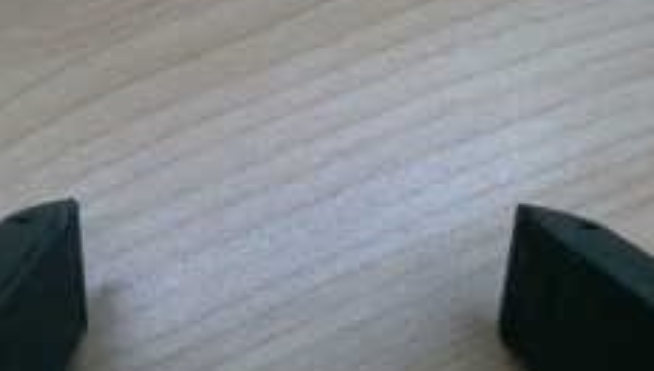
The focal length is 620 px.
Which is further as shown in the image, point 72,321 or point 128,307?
point 128,307

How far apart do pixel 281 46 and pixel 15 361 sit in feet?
0.317

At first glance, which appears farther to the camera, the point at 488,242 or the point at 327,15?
the point at 327,15

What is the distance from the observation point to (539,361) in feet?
0.301

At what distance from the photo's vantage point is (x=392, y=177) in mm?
130

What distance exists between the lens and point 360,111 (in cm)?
13.7

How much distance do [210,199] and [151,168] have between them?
14 millimetres

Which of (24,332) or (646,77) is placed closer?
(24,332)

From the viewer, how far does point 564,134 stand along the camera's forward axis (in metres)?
0.141

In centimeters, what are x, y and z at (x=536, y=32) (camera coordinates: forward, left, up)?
(15.5, -4.8, 3.6)

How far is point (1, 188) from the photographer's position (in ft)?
0.377

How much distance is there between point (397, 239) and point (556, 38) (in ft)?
0.220

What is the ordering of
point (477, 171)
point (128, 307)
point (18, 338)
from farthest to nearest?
point (477, 171)
point (128, 307)
point (18, 338)

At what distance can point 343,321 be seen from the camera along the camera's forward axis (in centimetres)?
11.5

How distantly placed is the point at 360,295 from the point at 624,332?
0.171 feet

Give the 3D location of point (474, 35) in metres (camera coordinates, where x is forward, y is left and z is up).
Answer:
(0.152, -0.034, 0.035)

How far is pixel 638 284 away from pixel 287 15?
3.97 inches

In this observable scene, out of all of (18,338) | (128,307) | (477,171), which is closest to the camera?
(18,338)

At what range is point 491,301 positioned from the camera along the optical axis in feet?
0.398

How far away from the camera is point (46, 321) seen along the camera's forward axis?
74 millimetres

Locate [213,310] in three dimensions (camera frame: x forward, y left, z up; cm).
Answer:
(11.1, 2.1, -2.3)

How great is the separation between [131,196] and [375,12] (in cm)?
7.3

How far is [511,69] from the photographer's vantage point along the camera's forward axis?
14.8 cm
